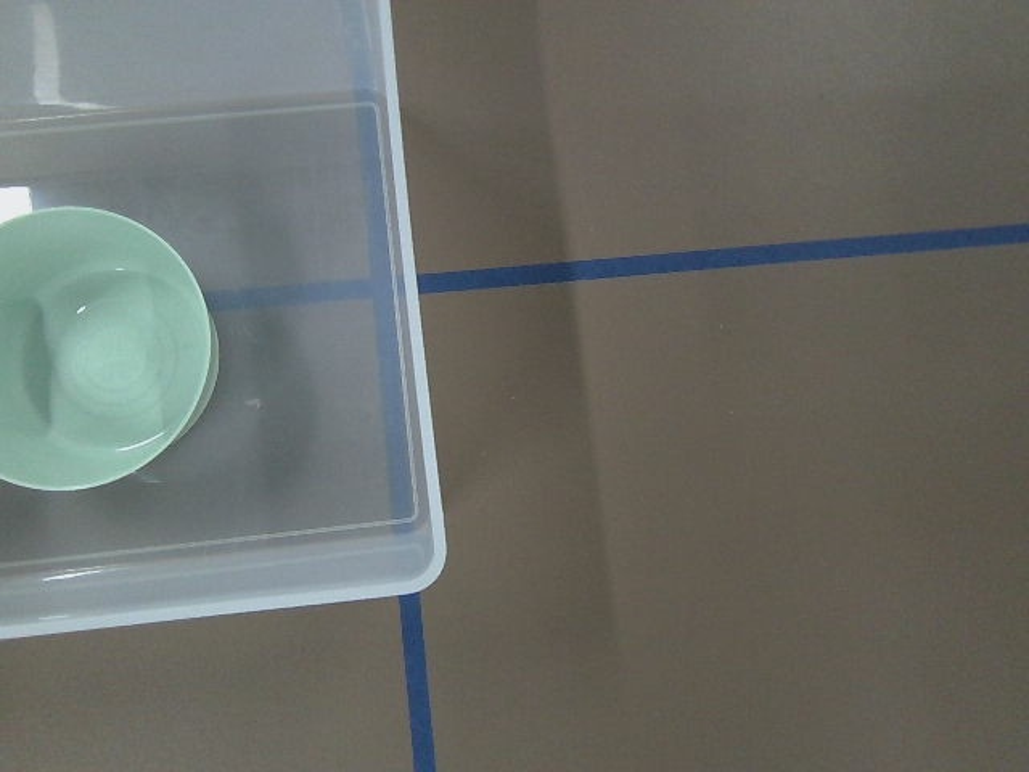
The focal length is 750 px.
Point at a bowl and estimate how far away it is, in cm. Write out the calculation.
Location: (97, 370)
Edge pixels: (109, 213), (109, 483)
Size in pixels = 483 - 213 = 270 px
True size: about 11.9 cm
Distance from the camera = focal length * true size / size in pixels = 750 * 11.9 / 270 = 33.1 cm
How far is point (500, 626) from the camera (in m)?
0.36
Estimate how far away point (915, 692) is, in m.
0.37
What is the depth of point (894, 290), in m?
0.39
